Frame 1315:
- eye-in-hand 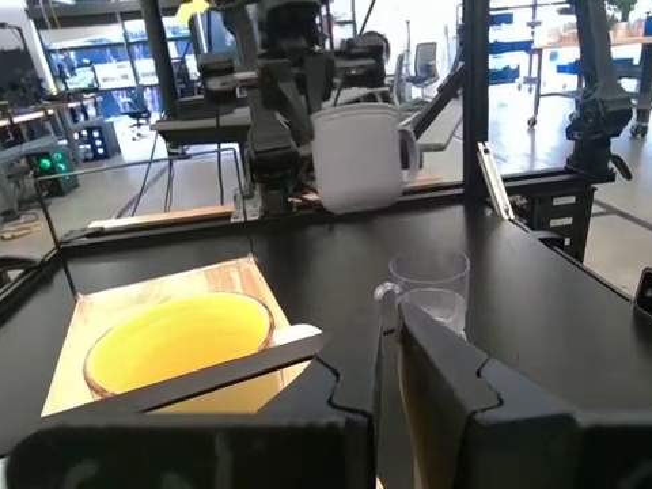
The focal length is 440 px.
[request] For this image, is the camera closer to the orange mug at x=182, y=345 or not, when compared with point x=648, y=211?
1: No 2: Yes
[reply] 2
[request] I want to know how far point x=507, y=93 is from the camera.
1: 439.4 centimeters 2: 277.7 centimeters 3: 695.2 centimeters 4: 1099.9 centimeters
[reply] 1
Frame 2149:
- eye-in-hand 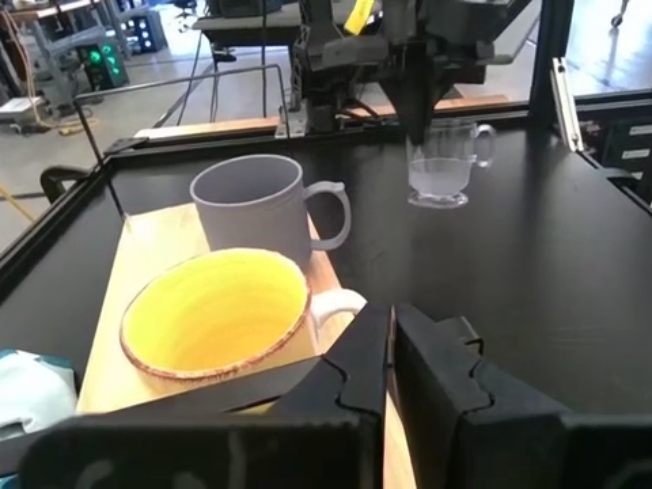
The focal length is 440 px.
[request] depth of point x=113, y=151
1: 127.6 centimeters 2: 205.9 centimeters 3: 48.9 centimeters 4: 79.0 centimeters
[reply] 4
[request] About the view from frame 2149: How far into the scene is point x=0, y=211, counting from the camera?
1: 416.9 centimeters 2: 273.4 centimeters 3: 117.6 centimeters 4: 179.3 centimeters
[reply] 2
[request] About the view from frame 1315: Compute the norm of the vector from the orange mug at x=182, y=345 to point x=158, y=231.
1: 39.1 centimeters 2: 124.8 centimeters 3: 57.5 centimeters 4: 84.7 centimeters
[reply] 3
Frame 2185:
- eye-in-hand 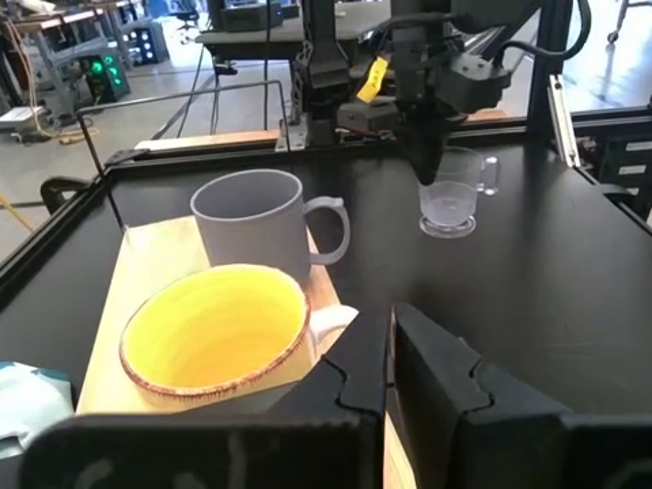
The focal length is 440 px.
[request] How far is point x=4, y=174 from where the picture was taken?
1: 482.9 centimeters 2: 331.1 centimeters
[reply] 2
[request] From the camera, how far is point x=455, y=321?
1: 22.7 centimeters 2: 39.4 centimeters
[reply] 2
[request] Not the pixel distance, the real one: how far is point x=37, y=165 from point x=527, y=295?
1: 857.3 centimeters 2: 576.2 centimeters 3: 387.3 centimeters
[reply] 3
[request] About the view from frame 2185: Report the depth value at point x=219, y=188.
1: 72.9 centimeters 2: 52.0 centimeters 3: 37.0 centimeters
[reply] 3
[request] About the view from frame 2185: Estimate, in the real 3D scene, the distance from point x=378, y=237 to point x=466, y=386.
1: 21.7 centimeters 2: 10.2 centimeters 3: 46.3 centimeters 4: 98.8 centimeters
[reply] 3
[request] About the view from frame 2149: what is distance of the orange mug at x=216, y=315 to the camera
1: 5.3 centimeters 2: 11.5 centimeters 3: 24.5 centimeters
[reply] 3
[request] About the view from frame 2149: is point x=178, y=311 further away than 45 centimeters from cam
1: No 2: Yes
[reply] 1
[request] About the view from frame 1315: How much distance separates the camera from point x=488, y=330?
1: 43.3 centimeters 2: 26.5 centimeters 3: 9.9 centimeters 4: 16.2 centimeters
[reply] 1
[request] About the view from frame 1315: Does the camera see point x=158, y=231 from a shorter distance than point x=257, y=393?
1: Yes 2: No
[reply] 2
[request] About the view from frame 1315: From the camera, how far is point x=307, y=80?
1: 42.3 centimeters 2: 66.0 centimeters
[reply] 1
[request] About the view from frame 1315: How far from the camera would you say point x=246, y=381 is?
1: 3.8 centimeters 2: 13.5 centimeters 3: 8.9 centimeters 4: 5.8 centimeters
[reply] 2
